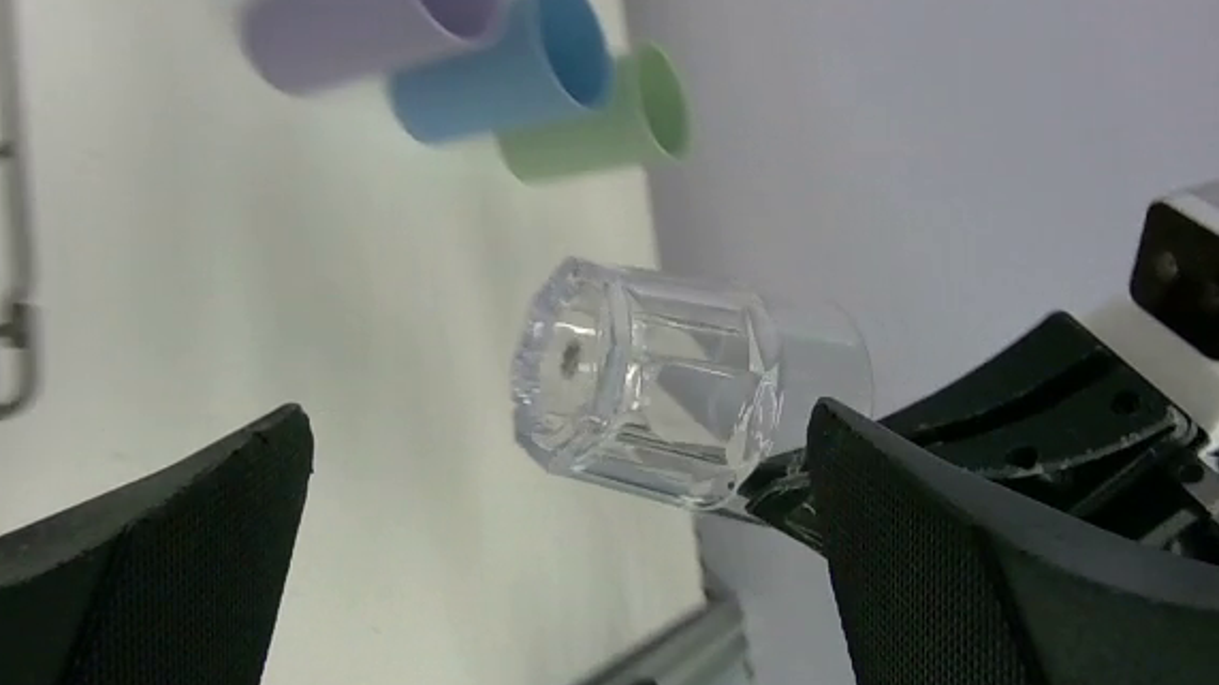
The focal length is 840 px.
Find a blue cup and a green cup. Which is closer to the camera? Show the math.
Blue cup: pixel (545, 71), depth: about 47.7 cm
Green cup: pixel (641, 129), depth: about 57.5 cm
Compare the depths: 47.7 < 57.5
Closer to the camera: blue cup
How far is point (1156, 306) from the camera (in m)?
0.266
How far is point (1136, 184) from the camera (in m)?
0.680
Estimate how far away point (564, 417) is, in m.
0.229
